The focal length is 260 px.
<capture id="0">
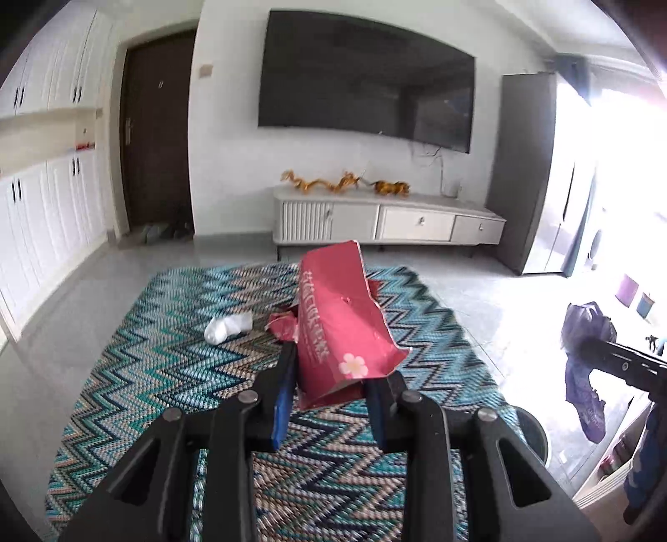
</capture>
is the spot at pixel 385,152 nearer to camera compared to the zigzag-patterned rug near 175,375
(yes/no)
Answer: No.
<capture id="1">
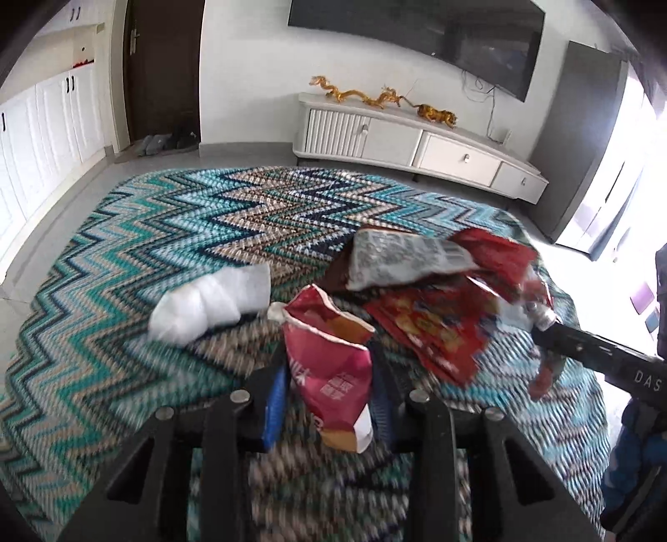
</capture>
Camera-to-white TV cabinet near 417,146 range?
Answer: The white TV cabinet near 417,146 sits about 1.177 m away.
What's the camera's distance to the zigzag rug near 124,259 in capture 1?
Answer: I'd say 0.166 m.
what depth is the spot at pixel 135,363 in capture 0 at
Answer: About 0.274 m from the camera.
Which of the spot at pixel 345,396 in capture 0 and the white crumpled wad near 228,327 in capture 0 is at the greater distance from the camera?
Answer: The white crumpled wad near 228,327 in capture 0 is further.
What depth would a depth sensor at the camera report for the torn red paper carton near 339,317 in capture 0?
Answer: Approximately 0.103 m.
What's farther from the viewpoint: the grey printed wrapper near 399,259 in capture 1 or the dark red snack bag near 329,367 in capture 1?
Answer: I'd go with the grey printed wrapper.
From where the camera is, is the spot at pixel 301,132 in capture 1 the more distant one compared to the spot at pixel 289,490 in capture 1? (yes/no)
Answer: Yes.
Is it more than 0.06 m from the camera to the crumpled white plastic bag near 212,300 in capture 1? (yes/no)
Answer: Yes.
